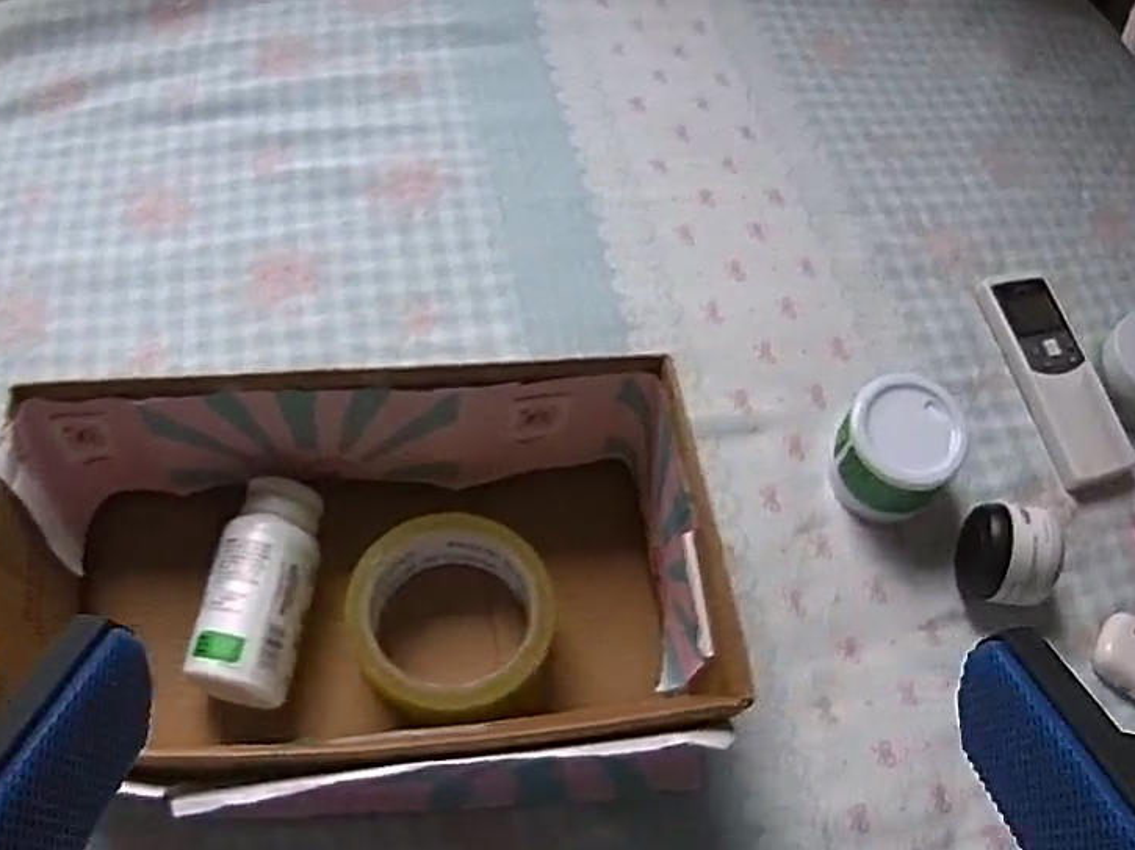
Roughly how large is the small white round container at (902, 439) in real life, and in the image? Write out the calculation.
Physical size ≈ 8.5 cm
Edges: (851, 514), (939, 386)
Size in the image = √((939 - 851)² + (514 - 386)²) = 155 px
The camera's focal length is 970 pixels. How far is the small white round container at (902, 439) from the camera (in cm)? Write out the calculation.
Distance = focal length × physical size / size in the image = 970 × 8.5 / 155 = 53.2 cm
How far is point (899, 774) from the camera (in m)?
0.43
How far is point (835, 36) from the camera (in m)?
0.74
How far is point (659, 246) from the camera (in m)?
0.60
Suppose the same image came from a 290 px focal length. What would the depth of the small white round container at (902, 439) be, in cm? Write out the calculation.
Distance = focal length × physical size / size in the image = 290 × 8.5 / 155 = 15.9 cm
